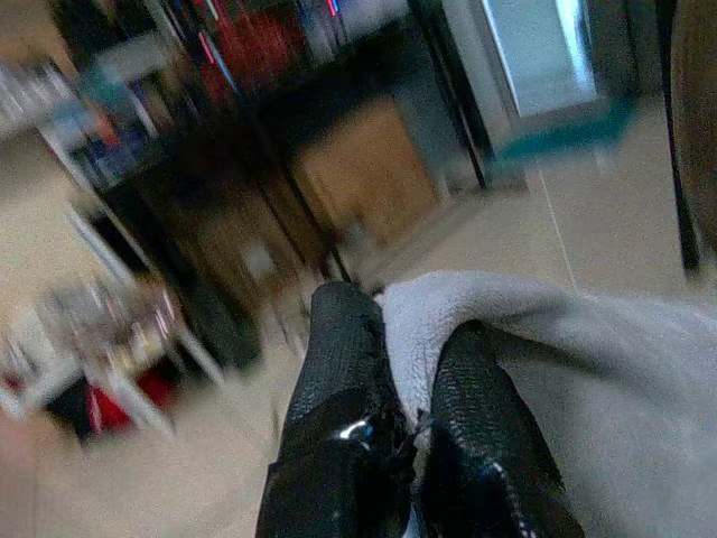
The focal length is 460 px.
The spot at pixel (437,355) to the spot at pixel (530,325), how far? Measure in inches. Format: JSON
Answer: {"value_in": 1.1}
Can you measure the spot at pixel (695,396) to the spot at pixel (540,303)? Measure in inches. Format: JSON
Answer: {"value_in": 1.8}
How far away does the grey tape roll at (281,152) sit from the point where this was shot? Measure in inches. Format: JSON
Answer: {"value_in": null}
